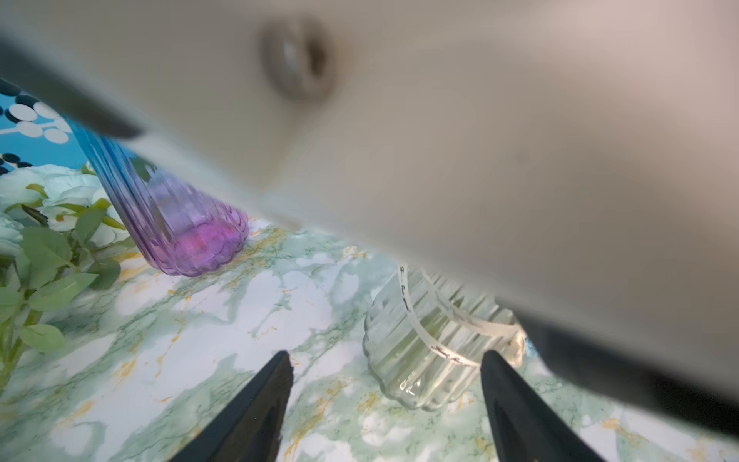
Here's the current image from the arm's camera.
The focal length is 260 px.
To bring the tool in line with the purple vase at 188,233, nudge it left.
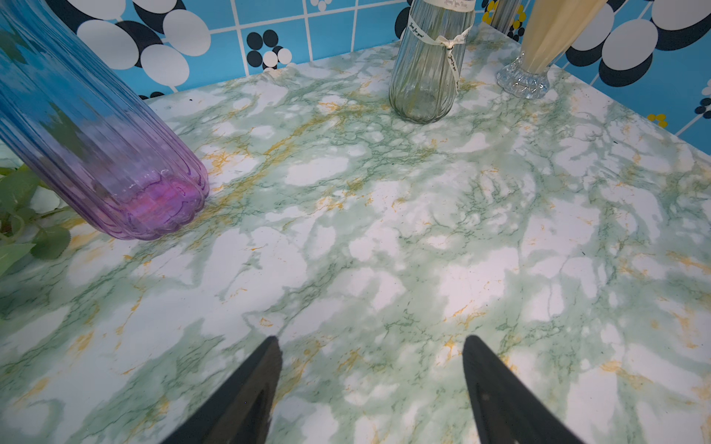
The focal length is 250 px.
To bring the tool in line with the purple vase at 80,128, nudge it left.
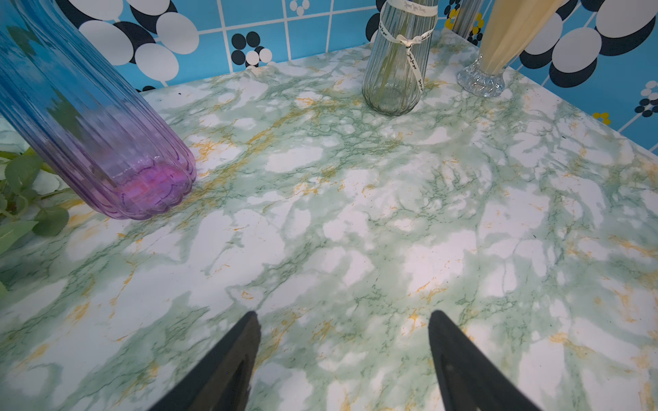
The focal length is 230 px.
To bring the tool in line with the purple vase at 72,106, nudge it left.
